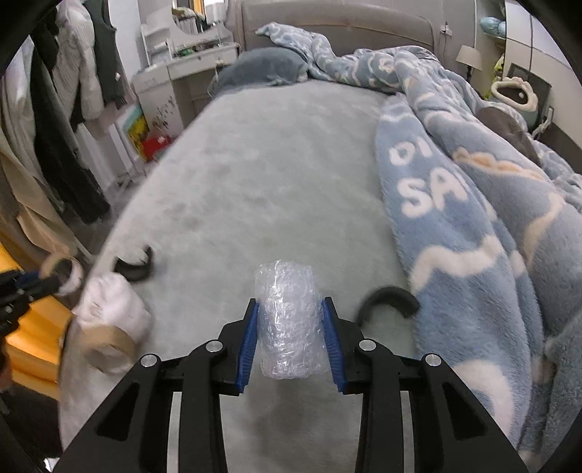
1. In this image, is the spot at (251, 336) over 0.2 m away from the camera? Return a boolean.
False
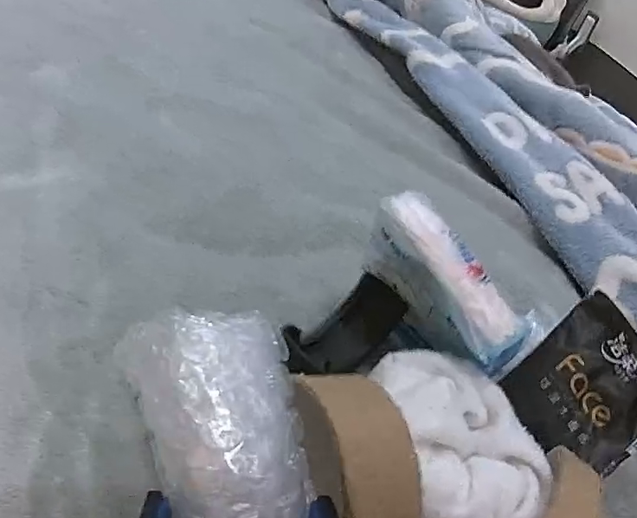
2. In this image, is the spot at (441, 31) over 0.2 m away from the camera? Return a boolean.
True
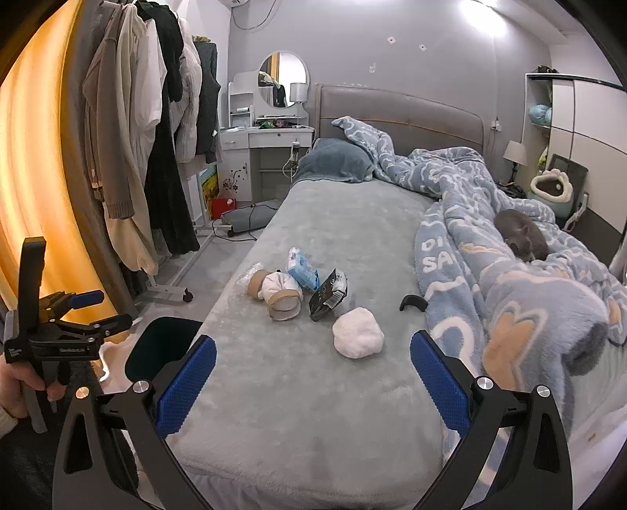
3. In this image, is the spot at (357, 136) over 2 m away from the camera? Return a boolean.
False
